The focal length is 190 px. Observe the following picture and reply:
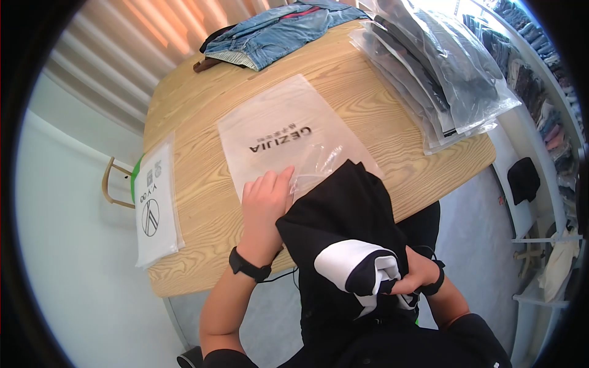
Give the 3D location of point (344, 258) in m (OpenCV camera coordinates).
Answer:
(0.035, 0.058, 0.155)

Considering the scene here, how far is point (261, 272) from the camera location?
264mm

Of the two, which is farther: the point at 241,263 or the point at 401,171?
the point at 401,171

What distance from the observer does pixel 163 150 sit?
21.54 inches

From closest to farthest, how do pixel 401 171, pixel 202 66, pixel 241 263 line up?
pixel 241 263 → pixel 401 171 → pixel 202 66

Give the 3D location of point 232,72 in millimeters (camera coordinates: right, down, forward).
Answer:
(-276, -456, 577)

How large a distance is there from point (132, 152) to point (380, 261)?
73.71 inches

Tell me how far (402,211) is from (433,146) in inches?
6.41

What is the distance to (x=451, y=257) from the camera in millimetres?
860

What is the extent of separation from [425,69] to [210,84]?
28.38 inches

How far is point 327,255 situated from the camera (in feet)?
0.537

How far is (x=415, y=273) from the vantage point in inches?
8.89

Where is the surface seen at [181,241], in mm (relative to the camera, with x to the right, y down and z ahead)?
(-346, 142, 435)

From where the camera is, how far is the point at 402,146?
14.87 inches

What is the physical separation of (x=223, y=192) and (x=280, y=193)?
244 millimetres

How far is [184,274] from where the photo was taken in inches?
16.30

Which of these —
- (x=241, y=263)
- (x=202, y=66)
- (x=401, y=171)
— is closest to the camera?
(x=241, y=263)

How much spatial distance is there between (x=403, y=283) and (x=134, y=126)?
6.362ft

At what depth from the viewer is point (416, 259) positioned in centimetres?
23.6

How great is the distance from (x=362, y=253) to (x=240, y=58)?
2.495 ft

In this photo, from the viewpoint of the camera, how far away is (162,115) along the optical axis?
2.039 ft
